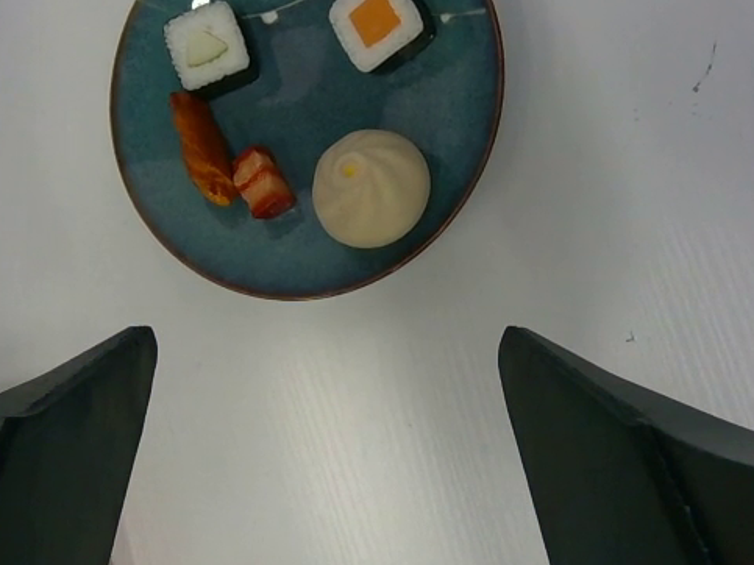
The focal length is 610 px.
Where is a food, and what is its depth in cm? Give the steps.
Pixel: (373, 177)
Edges: (312, 188), (430, 188)
Span in pixels = 430 - 312 = 118 px
True span: about 5.6 cm
Depth = focal length * true span / span in pixels = 610 * 5.6 / 118 = 28.9 cm
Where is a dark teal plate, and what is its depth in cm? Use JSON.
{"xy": [442, 99], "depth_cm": 30.2}
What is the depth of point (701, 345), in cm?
28.3
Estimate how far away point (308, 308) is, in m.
0.342
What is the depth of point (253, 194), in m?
0.321
